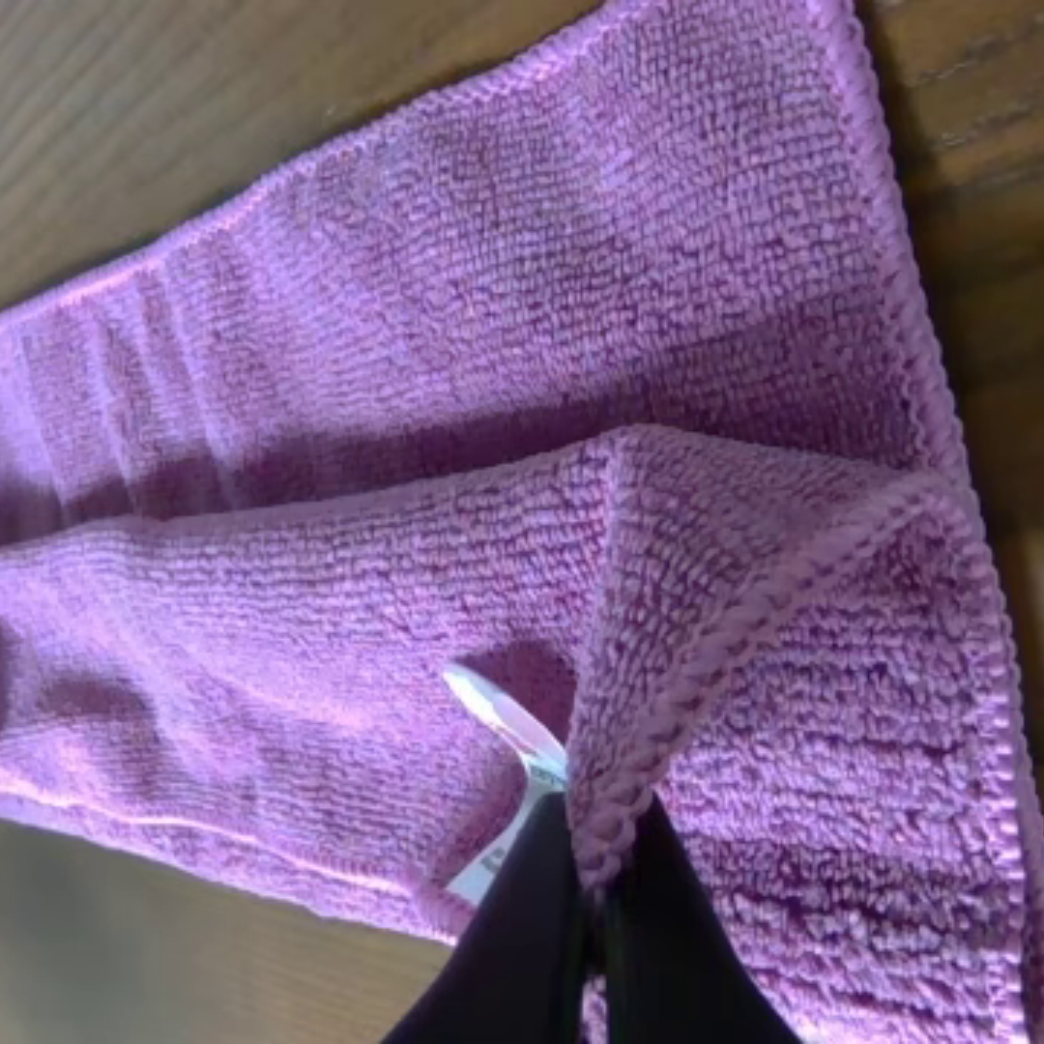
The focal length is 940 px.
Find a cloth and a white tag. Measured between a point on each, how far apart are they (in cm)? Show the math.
Cloth: at (494, 410), depth ~ 13.5 cm
White tag: at (488, 700), depth ~ 13.4 cm
Offset in the image plane ~ 4.1 cm
Depth offset = 13.5 - 13.4 = 0.1 cm
Straight-line distance = sqrt(offset in the image plane**2 + depth offset**2) = sqrt(4.1**2 + 0.1**2) = 4.1 cm
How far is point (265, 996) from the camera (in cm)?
25.4
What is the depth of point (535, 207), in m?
0.123
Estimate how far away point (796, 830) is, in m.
0.115
